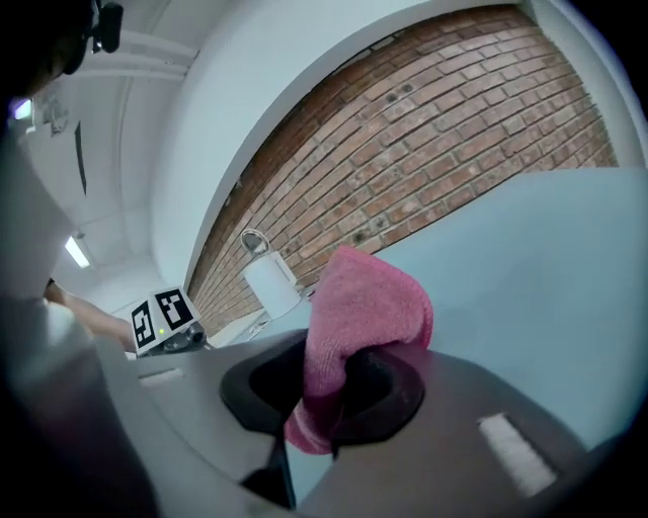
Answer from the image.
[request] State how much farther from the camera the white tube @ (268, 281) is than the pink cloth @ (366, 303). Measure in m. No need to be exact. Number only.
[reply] 0.43
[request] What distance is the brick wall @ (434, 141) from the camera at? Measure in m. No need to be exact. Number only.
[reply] 0.35
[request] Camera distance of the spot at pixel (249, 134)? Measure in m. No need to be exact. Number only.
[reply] 0.46
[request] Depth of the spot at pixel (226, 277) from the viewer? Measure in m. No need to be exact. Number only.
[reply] 1.08
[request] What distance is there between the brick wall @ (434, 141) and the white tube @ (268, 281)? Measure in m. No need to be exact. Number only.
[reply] 0.72
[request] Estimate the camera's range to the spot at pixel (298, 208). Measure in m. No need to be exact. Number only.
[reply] 0.63
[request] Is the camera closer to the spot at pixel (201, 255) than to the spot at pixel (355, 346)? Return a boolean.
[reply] False
